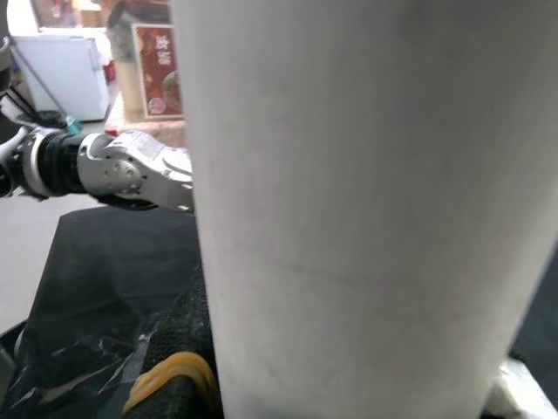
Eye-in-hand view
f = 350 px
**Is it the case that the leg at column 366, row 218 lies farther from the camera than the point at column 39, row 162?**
no

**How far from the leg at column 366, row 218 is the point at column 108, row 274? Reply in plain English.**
Around 32.9 cm.

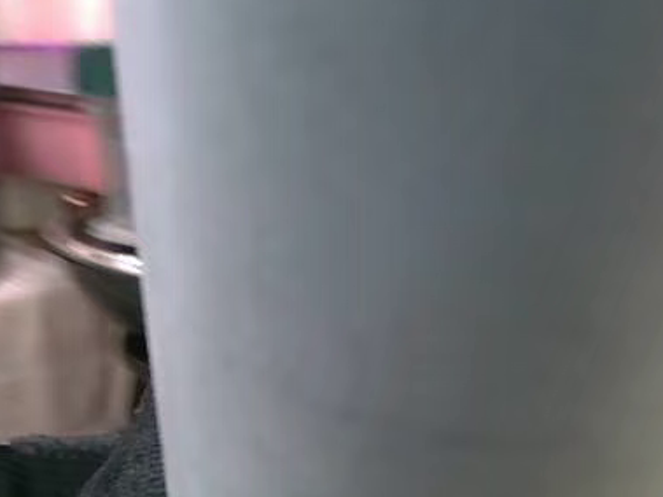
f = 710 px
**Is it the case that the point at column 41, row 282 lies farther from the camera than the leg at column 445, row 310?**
yes

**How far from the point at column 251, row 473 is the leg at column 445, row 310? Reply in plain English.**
Around 2.1 cm.

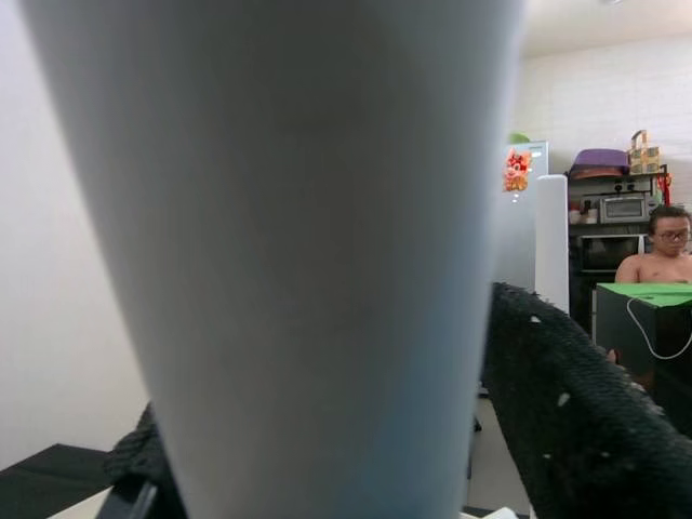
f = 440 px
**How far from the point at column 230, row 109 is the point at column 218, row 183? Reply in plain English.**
Around 0.8 cm.

